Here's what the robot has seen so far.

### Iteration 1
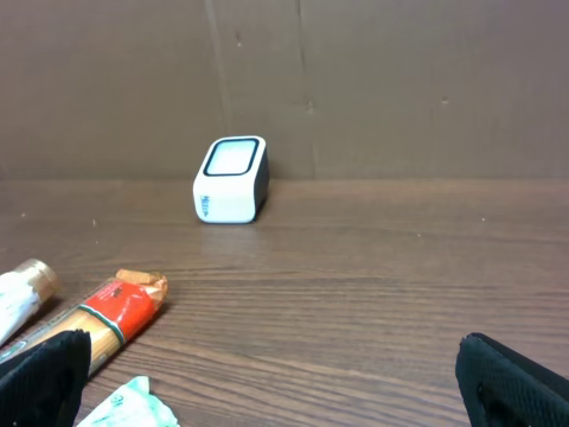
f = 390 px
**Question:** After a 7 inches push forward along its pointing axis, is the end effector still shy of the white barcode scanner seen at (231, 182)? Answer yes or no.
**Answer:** Yes

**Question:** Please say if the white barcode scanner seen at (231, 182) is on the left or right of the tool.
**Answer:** Left


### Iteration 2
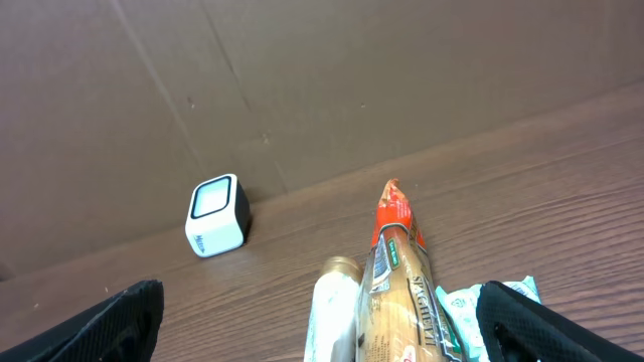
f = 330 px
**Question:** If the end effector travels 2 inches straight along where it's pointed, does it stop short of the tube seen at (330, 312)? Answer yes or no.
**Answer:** Yes

